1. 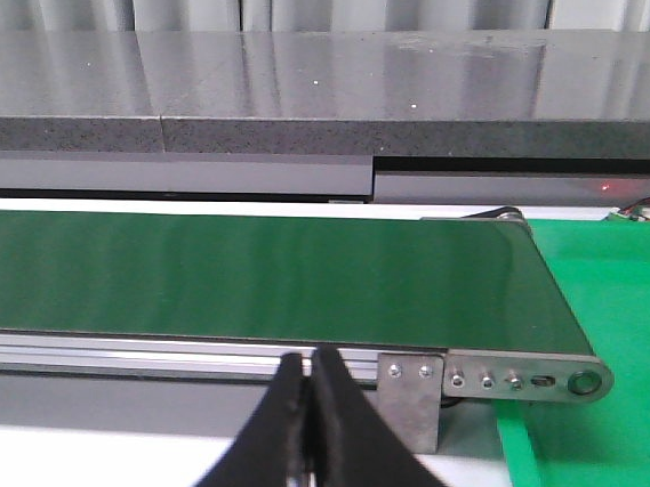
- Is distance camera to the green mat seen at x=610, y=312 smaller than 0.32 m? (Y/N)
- N
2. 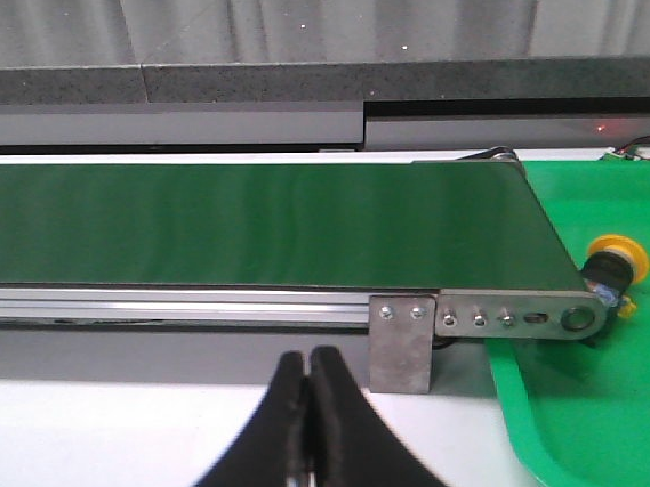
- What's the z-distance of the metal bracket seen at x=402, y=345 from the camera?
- 0.304 m
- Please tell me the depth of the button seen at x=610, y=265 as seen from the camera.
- 0.367 m
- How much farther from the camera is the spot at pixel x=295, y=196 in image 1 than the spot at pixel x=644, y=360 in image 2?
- 0.293 m
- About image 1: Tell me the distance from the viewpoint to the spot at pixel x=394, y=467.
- 0.073 m
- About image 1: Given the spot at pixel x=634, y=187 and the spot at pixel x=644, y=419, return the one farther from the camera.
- the spot at pixel x=634, y=187
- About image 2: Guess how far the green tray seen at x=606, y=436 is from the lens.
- 0.295 m
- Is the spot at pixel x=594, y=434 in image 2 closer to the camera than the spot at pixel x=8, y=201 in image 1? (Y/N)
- Y
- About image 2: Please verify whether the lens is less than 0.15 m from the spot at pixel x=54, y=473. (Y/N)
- N
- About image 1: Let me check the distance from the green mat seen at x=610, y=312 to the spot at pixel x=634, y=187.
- 0.224 m
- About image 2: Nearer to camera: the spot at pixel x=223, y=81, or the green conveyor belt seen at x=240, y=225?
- the green conveyor belt seen at x=240, y=225
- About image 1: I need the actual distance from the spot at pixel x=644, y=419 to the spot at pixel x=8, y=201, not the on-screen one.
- 0.634 m
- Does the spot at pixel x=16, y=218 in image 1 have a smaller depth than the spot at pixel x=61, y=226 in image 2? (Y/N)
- N
